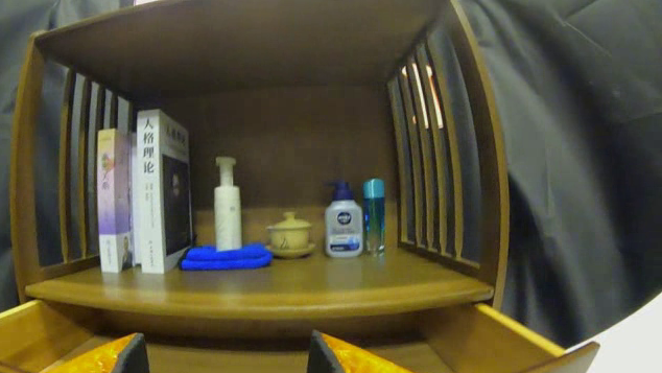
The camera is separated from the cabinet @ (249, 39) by 44.1 centimeters.
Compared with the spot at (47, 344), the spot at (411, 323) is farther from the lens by 19.5 centimeters.
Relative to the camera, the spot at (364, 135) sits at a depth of 68.0 centimeters.
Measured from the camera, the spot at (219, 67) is 52.6 centimeters away.
